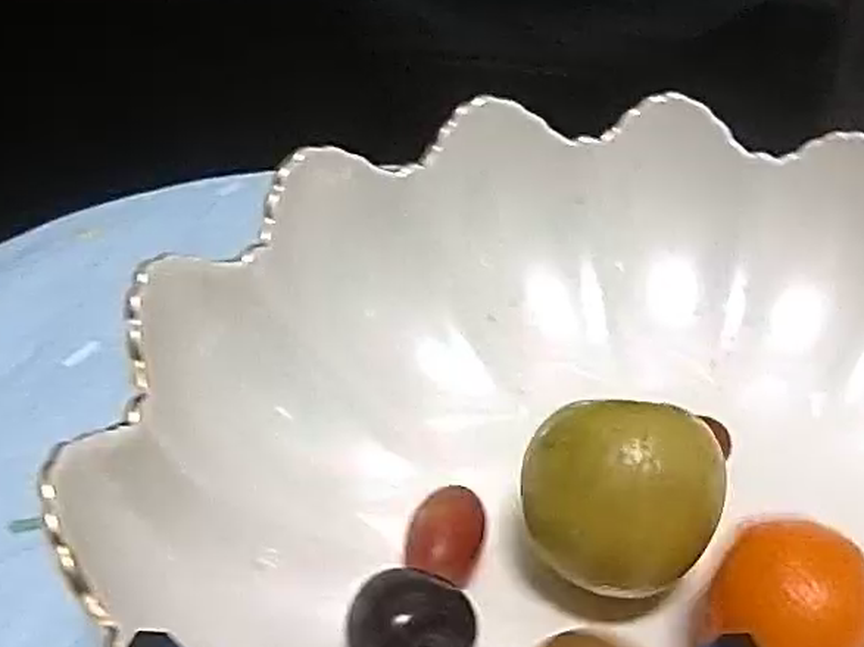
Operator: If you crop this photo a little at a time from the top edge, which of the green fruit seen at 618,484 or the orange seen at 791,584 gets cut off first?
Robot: the green fruit
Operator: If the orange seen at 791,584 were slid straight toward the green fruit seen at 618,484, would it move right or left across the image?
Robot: left
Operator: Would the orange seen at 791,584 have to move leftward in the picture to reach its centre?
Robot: yes
